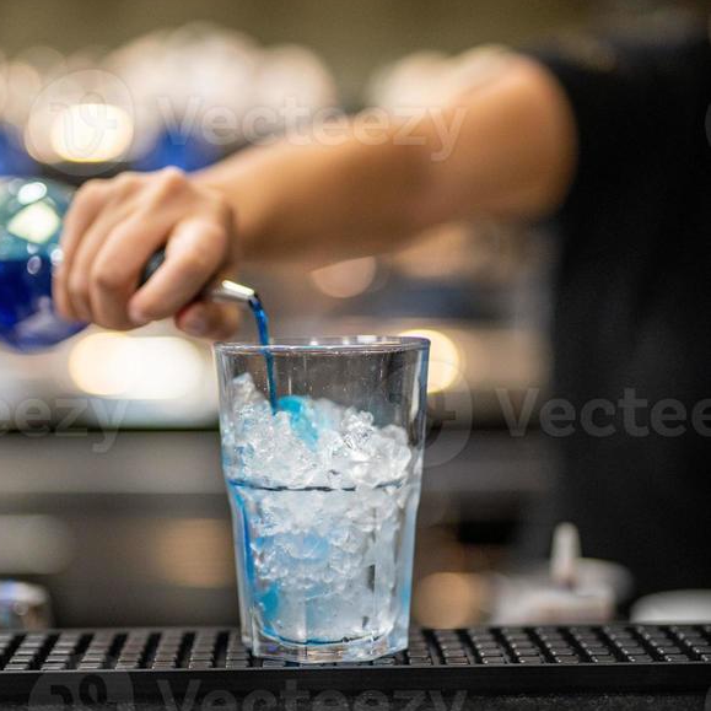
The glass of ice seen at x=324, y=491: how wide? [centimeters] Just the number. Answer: 7.9
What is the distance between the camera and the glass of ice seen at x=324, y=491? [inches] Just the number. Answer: 35.3
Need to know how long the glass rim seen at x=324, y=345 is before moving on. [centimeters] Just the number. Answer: 9.0
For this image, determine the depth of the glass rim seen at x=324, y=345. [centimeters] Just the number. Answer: 91.5
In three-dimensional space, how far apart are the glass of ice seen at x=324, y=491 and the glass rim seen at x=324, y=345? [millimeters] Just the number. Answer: 64
